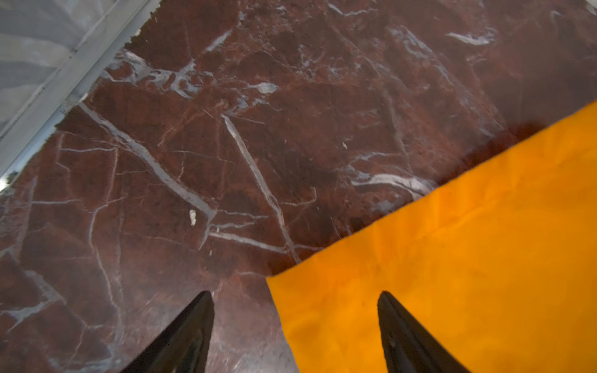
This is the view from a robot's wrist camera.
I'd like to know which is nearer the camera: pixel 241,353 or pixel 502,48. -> That would be pixel 241,353.
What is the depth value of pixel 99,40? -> Its depth is about 13.5 centimetres.
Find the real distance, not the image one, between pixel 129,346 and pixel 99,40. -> About 17.8 centimetres.
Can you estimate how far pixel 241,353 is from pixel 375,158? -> That's roughly 14.1 centimetres.
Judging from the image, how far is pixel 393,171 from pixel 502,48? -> roughly 12.0 centimetres
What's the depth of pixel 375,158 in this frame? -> Close to 13.9 centimetres.
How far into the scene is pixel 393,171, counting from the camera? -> The camera is 13.9 centimetres from pixel 393,171.
